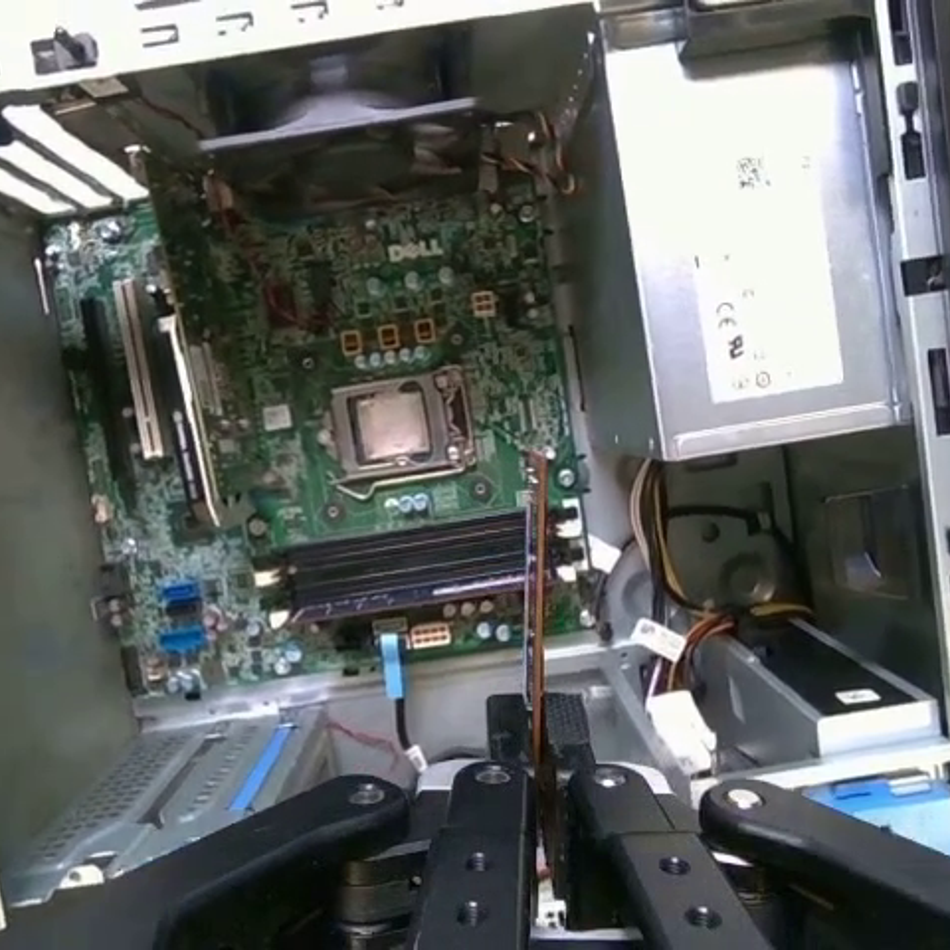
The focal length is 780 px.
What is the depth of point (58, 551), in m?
0.360
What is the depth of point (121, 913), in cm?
7.9
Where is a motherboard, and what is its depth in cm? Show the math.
Location: (317, 400)
Edge pixels: (84, 444), (564, 375)
Apparent size = sqrt((564 - 84)^2 + (444 - 375)^2) = 485 px
Real size: about 24.3 cm
Depth = focal length * real size / apparent size = 780 * 24.3 / 485 = 39.1 cm
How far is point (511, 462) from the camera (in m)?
0.393
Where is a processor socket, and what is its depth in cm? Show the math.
Location: (400, 430)
Edge pixels: (338, 445), (470, 420)
Apparent size = sqrt((470 - 338)^2 + (445 - 420)^2) = 134 px
Real size: about 6.7 cm
Depth = focal length * real size / apparent size = 780 * 6.7 / 134 = 39.0 cm
